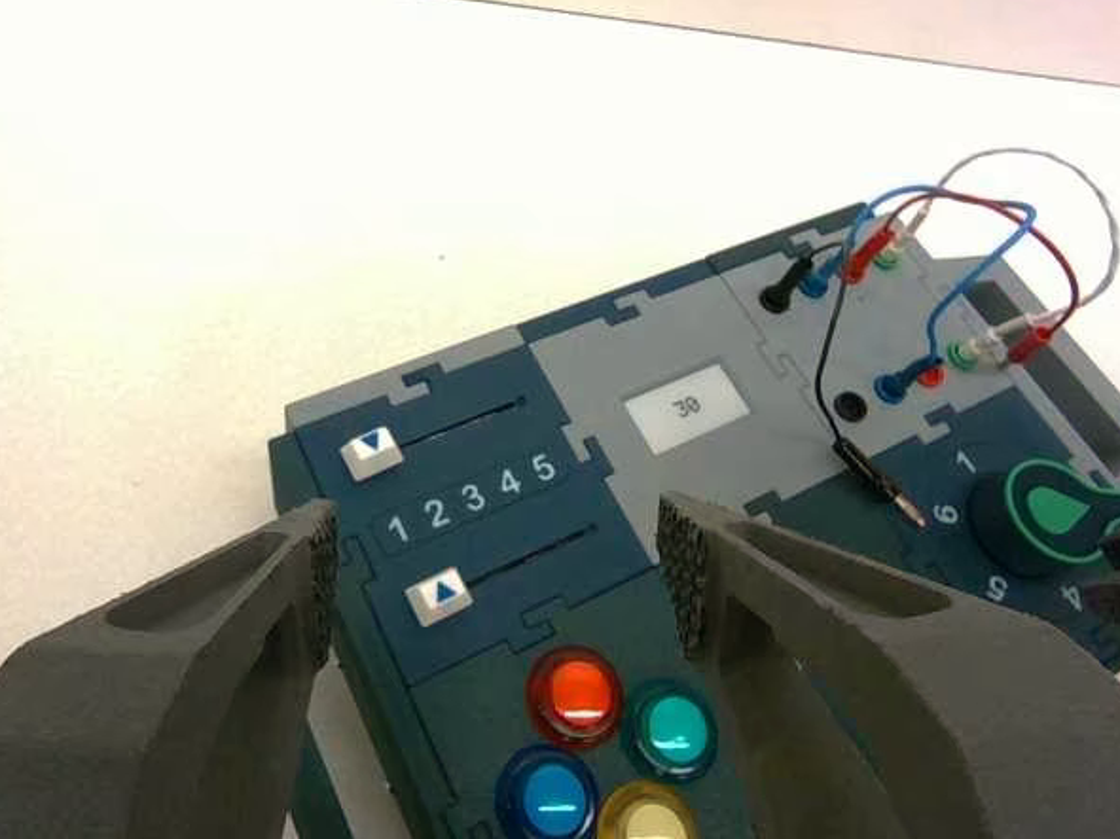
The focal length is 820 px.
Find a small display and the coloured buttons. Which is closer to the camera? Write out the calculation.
Small display: at (685, 410), depth ≈ 32.5 cm
Coloured buttons: at (578, 696), depth ≈ 26.1 cm
Compare the depths: 26.1 < 32.5
Closer: coloured buttons
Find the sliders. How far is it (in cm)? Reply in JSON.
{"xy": [440, 593], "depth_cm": 26.6}
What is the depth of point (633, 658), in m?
0.277
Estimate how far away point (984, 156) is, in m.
0.551
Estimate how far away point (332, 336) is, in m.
0.417
